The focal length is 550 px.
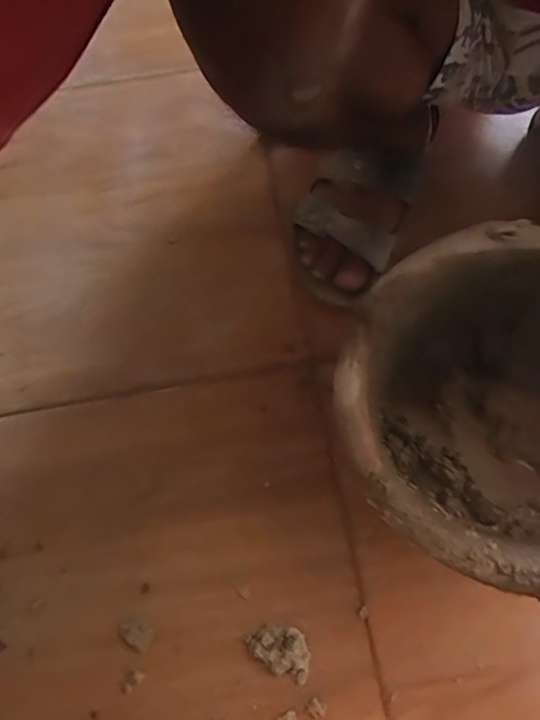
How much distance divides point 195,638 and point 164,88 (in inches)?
22.94

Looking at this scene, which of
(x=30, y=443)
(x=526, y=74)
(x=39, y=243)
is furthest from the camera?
(x=39, y=243)

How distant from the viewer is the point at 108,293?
1.905 ft

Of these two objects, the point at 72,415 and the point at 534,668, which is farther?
the point at 72,415

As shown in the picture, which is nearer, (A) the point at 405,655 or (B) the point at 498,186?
(A) the point at 405,655

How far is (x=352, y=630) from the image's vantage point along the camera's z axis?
47.2 cm

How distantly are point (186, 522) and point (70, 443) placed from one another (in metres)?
0.14

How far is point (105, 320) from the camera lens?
0.57m

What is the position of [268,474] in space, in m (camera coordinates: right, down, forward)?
(-0.001, 0.107, 0.516)

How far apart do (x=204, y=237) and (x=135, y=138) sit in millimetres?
149

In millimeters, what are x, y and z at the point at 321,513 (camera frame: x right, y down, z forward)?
(48, 142, 509)

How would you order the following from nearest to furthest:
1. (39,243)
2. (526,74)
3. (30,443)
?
(526,74) → (30,443) → (39,243)

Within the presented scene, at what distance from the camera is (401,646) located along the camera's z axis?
0.47m

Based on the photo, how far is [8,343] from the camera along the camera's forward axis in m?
0.56

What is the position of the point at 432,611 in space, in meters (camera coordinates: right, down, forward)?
(0.141, 0.217, 0.475)

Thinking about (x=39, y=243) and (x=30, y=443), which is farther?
(x=39, y=243)

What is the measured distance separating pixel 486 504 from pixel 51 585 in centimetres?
37.1

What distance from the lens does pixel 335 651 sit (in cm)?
46.7

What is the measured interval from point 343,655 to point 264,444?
191mm

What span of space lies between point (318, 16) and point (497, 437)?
340mm

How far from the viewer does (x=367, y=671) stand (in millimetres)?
460

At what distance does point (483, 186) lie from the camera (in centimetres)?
63.4

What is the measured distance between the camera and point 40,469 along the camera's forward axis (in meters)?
0.52
